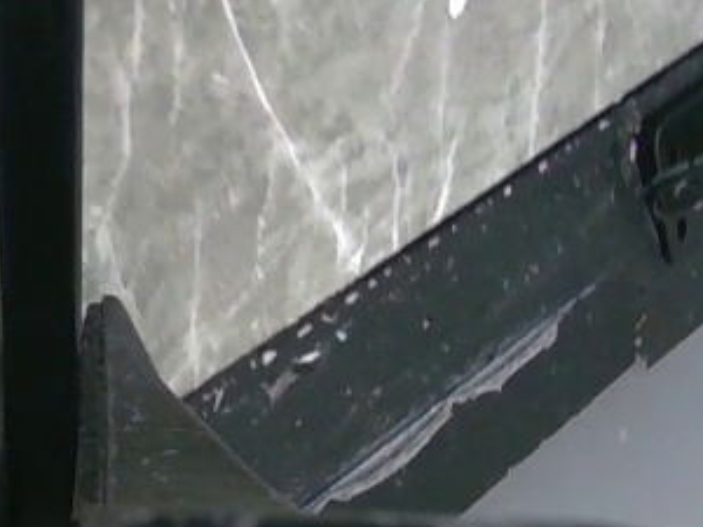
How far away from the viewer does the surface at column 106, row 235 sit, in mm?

289 mm

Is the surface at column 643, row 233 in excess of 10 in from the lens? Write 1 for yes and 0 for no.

1

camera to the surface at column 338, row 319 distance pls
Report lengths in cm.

36.0 cm

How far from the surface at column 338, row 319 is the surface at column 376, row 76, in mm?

84 mm

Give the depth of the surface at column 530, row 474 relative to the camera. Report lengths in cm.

45.3 cm

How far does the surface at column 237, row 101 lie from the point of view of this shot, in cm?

31.0 cm

